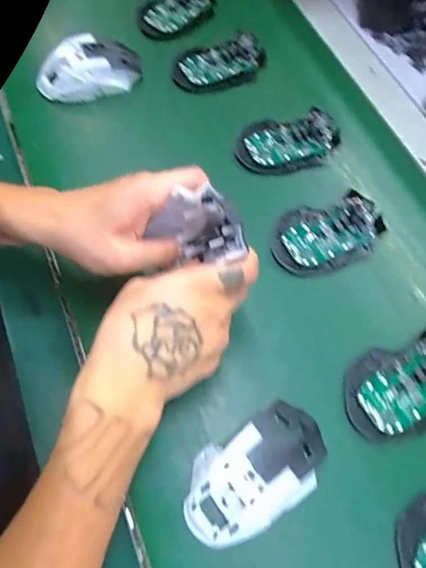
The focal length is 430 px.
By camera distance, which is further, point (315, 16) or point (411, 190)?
point (315, 16)

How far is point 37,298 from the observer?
1.233ft

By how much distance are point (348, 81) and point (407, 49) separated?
0.105 metres

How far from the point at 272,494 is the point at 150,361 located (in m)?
0.130

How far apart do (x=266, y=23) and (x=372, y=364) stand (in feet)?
1.512

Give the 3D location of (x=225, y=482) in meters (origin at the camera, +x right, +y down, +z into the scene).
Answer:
(0.009, 0.140, 0.302)

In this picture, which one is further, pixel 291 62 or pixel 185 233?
pixel 291 62

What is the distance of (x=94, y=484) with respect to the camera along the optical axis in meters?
0.242

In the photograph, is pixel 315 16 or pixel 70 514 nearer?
pixel 70 514

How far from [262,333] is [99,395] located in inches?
7.04

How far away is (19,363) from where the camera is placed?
0.355 metres

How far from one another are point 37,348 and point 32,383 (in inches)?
1.13

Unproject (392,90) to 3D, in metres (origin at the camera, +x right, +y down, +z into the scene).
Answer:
(0.225, -0.243, 0.538)

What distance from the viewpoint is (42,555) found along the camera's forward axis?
22.8cm

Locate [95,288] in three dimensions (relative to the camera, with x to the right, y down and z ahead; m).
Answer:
(-0.123, 0.004, 0.446)

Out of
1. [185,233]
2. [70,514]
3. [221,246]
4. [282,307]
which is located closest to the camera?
[70,514]

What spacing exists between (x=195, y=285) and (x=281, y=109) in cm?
39.4

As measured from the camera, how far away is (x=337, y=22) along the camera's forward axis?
0.601m

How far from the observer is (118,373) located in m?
0.256

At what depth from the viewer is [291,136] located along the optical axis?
0.475m

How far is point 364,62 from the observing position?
575 millimetres

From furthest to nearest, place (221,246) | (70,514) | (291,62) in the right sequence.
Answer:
(291,62), (221,246), (70,514)

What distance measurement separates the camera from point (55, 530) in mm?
232
